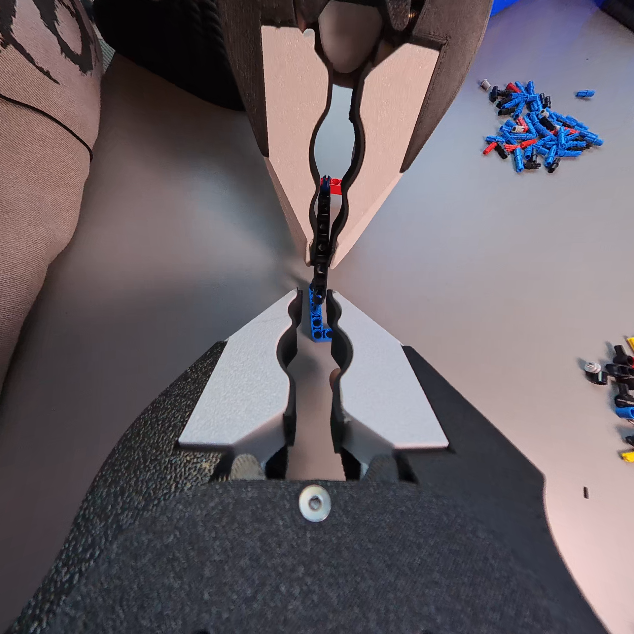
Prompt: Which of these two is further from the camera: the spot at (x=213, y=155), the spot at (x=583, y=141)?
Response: Seen from the camera, of the spot at (x=213, y=155) and the spot at (x=583, y=141) the further one is the spot at (x=583, y=141).

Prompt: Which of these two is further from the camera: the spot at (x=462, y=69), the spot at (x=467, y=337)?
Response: Seen from the camera, of the spot at (x=462, y=69) and the spot at (x=467, y=337) the further one is the spot at (x=467, y=337).

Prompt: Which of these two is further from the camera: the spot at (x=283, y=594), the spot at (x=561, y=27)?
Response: Seen from the camera, of the spot at (x=283, y=594) and the spot at (x=561, y=27) the further one is the spot at (x=561, y=27).

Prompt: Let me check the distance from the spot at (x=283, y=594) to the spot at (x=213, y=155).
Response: In the real scene, the spot at (x=283, y=594) and the spot at (x=213, y=155) are separated by 25.3 centimeters, point to point.

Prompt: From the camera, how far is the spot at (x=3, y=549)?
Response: From the lens, the spot at (x=3, y=549) is about 12.7 centimeters away.

